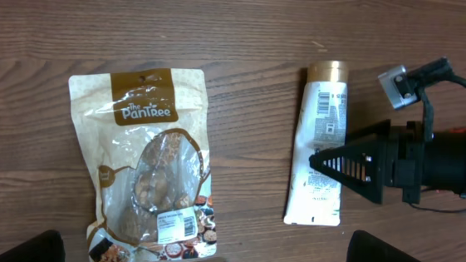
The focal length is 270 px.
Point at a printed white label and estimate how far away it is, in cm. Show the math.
Position in the image: (177, 221)
Endpoints: (158, 229), (196, 221)
Apparent size = √((196 - 158)² + (229 - 221)²) = 39 px
Real size ≈ 4.6 cm
Distance from the camera = focal length · real size / apparent size = 270 · 4.6 / 39 = 31.8 cm
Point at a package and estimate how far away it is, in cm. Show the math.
Position in the image: (139, 109)
Endpoints: (136, 72), (152, 260)
Apparent size = √((152 - 136)² + (260 - 72)²) = 189 px
Real size ≈ 21.7 cm
Distance from the camera = focal length · real size / apparent size = 270 · 21.7 / 189 = 31.0 cm
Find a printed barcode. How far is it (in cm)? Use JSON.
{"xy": [322, 95], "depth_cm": 32.9}
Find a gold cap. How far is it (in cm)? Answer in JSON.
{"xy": [330, 70], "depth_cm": 32.8}
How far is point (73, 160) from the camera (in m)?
0.311
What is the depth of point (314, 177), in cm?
33.7
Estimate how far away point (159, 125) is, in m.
0.301
